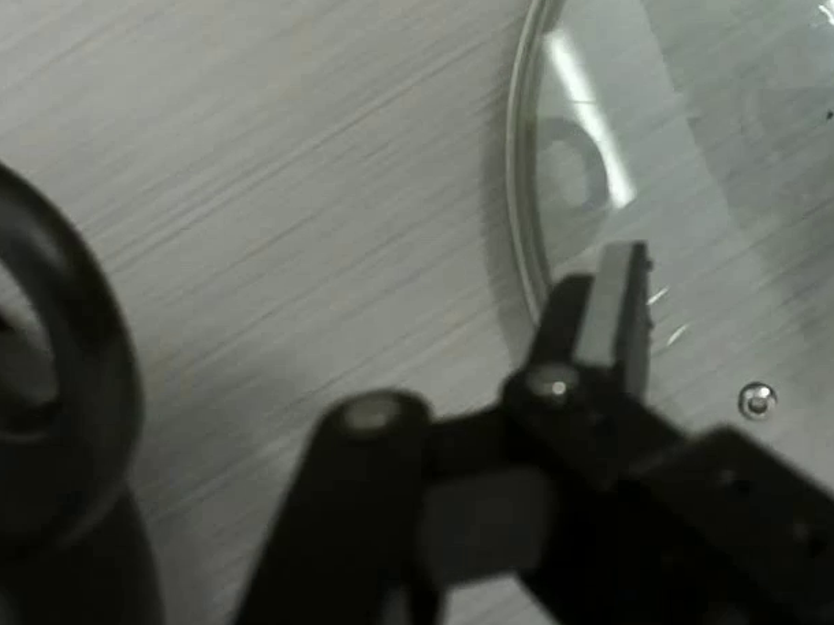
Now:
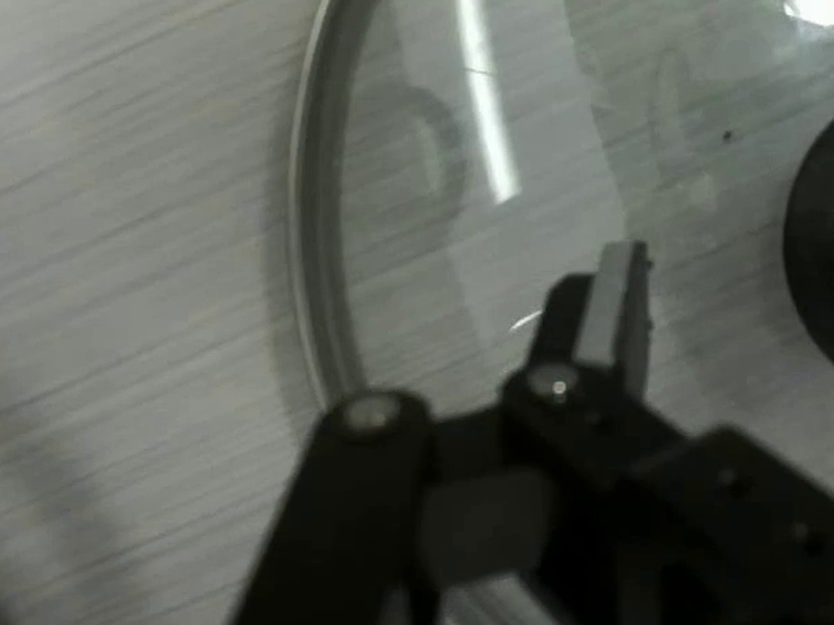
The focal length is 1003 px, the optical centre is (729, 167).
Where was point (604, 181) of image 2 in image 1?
[733, 163]
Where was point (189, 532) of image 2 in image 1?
hidden
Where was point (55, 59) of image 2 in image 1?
[316, 128]
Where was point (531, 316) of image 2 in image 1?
[691, 272]
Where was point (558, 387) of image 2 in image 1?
on the gripper
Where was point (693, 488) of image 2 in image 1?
on the gripper
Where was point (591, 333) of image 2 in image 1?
on the gripper
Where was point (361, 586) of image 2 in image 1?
on the gripper
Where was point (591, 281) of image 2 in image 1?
on the gripper
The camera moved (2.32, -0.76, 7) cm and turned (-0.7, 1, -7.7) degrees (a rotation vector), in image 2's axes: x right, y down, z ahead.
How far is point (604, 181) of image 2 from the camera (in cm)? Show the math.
Same point in image 1: (733, 163)
Lens distortion: small
Corrected for the turn = (733, 163) rotated by (0.7, -1, 7.7) degrees = (717, 150)
Shift in x = 717 − 604 = 113 px
Pixels from centre = 717 − 729 = -12 px
Depth = (focal length × move right − pixels from centre × move ahead) ÷ shift = (1003 × 2.32 − (-12) × 7) ÷ 113 = (2326.96 − (-84)) ÷ 113 = 2410.96 ÷ 113 = 21.3 cm
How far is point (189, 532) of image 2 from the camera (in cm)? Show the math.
Same point in image 1: hidden, so can't triangulate
Depth by eye ≈ 21.9 cm
